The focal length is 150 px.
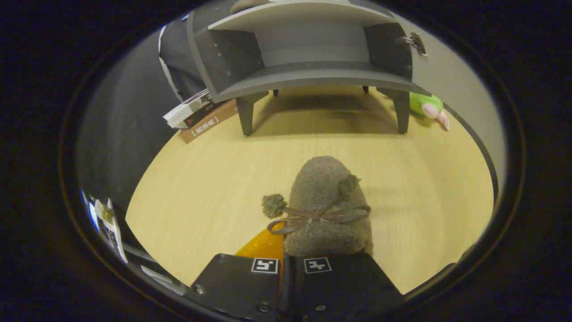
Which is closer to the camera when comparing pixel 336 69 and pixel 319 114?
pixel 336 69

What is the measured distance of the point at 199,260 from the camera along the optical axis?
0.410 ft

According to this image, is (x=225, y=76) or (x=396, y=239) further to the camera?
(x=225, y=76)

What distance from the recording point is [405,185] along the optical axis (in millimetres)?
156

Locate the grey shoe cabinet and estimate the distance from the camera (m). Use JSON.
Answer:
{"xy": [308, 76], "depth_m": 0.168}

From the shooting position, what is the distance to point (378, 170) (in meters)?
0.187

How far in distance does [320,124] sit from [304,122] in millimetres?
35

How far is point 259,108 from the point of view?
40.8cm

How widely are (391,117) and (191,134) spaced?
1.796 ft

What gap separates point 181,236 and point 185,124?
34.1cm

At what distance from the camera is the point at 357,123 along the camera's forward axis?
0.278 m

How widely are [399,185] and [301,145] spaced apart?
0.178m

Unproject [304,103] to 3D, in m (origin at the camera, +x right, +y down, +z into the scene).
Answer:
(0.039, -0.207, 0.377)

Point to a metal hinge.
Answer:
(415, 42)

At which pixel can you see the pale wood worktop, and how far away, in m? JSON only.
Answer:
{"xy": [201, 188], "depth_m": 0.225}

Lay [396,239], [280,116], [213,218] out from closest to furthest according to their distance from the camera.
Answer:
[396,239] < [213,218] < [280,116]

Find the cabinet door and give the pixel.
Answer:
[442,76]

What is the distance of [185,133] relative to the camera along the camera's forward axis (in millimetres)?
340

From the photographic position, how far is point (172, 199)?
0.215 meters

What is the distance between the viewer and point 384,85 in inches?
5.58

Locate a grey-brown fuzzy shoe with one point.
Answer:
(326,201)

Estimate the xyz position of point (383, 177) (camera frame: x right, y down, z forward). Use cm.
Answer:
(13.0, 1.7, 17.6)
